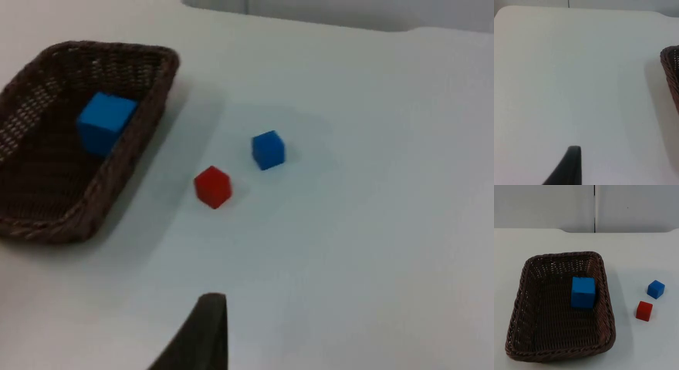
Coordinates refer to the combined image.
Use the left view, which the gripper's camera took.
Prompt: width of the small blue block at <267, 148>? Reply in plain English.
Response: Just about 3.9 cm.

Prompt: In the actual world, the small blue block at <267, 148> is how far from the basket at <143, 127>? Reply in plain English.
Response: The distance is about 13.9 cm.

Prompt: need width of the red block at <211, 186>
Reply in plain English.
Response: About 3.9 cm, judging by the image.

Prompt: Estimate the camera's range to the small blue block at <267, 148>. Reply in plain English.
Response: The small blue block at <267, 148> sits about 51.9 cm away.

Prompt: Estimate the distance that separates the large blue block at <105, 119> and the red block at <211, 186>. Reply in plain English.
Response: That's roughly 14.0 cm.

